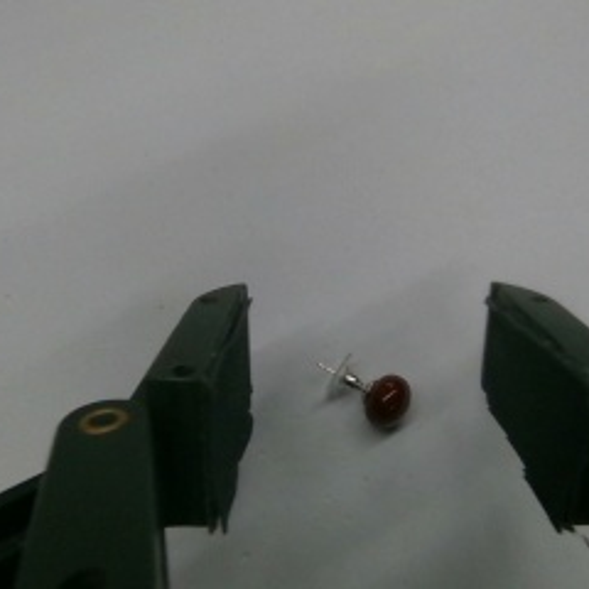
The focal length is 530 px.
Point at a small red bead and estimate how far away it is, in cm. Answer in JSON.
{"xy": [386, 398], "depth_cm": 11.2}
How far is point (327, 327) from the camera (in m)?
0.126
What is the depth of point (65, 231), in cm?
13.8
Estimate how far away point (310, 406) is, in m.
0.118
